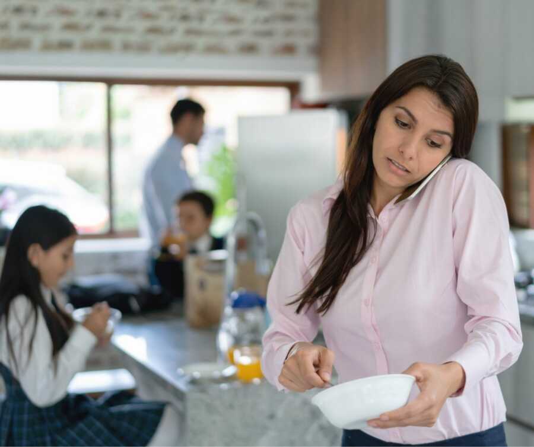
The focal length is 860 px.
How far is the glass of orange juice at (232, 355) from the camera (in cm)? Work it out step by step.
Edge pixels: (232, 346), (231, 363)
True size ≈ 5.1 cm
Size in pixels = √((232 − 231)² + (363 − 346)²) = 17 px
Distance from the camera = focal length × true size / size in pixels = 860 × 5.1 / 17 = 258.0 cm
